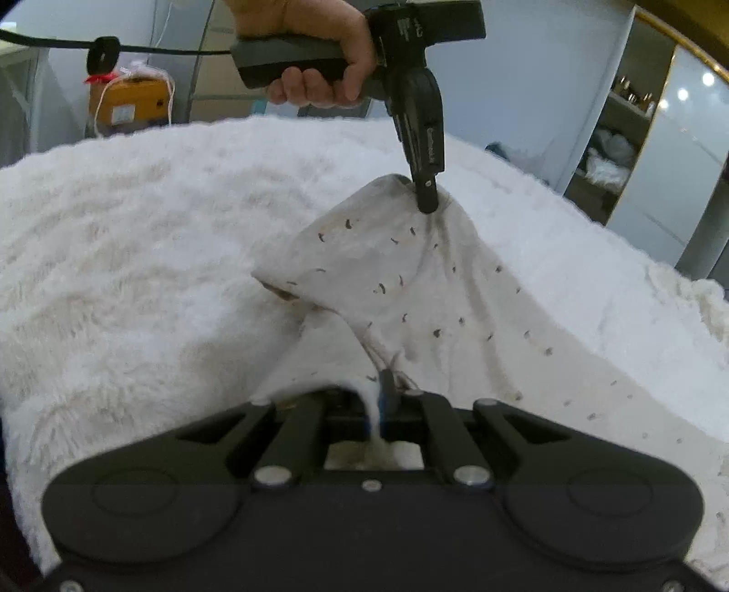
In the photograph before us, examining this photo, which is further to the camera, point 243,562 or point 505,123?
point 505,123

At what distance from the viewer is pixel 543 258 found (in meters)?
0.543

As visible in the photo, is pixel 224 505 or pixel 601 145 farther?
pixel 601 145

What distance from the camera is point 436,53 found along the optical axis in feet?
6.959

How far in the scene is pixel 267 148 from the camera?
0.518 metres

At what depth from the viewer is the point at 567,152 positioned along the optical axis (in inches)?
75.92

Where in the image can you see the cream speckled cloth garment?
[410, 292]

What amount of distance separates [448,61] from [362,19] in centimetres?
265.3

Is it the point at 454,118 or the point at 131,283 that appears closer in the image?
the point at 131,283

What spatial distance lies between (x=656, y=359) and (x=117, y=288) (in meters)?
0.693

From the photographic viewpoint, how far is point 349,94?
0.219 metres

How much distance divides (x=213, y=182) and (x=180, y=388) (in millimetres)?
307

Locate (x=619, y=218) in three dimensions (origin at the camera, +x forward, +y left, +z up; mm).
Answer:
(1740, -1613, 594)

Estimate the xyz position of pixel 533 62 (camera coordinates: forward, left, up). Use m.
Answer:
(1.800, -1.175, 1.815)

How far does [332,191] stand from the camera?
0.450m

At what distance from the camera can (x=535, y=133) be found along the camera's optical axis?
201.2 centimetres

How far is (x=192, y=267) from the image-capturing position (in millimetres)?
236

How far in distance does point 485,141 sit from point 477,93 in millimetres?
407
